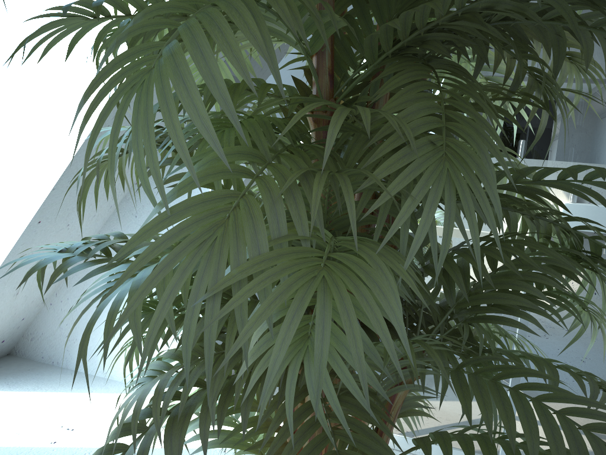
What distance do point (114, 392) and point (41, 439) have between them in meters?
0.42

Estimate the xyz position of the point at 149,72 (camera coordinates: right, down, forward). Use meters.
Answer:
(-0.12, -0.12, 0.40)

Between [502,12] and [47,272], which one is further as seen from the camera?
[47,272]

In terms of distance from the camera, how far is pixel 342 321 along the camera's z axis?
0.32m

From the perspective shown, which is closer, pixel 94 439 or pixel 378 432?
pixel 378 432

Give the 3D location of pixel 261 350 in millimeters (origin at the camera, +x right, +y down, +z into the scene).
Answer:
(-39, 116, 497)

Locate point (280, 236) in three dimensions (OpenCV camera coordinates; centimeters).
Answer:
(-2, 1, 38)

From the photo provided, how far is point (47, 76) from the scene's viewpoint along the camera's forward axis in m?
1.77

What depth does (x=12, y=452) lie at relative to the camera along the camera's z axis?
1.74 metres

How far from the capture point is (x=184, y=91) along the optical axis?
37 centimetres

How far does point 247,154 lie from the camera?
42cm

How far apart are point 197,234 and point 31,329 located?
2.46m

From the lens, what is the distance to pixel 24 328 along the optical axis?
244cm

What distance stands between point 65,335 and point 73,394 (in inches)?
13.1

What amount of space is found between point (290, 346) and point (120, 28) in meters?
0.47

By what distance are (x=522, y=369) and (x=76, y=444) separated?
67.4 inches

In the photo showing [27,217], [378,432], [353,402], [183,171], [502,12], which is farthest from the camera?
[183,171]

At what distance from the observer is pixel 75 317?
2375 millimetres

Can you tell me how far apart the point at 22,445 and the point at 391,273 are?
1.83 meters

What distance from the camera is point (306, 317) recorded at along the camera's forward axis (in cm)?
51

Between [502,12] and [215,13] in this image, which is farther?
[502,12]

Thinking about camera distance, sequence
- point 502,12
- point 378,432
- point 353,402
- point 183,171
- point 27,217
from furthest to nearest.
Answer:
point 183,171, point 27,217, point 378,432, point 353,402, point 502,12

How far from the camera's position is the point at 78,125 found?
1747mm
